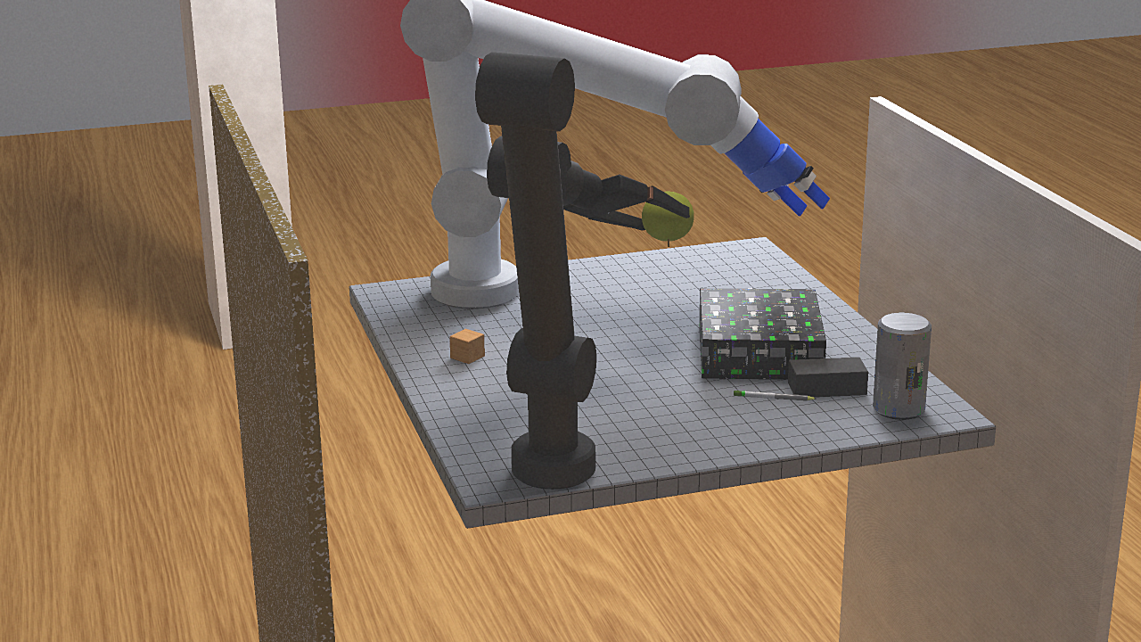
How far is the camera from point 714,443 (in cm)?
215.2

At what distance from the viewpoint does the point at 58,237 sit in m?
5.32

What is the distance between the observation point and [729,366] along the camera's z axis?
2.32 m

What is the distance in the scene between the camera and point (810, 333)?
2.32 m

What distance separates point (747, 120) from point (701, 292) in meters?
0.25

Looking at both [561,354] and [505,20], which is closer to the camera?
[561,354]

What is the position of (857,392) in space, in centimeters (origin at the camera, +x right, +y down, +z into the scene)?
(37.2, 9.3, 227.4)

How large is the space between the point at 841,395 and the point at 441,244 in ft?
10.06

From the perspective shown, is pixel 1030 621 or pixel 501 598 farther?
pixel 501 598

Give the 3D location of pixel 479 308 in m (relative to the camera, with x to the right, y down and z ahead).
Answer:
(-0.134, -0.019, 2.563)

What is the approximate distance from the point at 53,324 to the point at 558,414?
9.821 feet

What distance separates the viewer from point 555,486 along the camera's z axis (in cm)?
204.1

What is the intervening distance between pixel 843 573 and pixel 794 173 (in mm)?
980

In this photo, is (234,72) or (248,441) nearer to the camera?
(248,441)

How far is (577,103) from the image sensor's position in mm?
6660

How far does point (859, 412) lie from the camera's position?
2.23 m

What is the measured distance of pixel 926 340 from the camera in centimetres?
217.4

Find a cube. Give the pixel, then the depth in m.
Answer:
(467, 346), 2.371 m
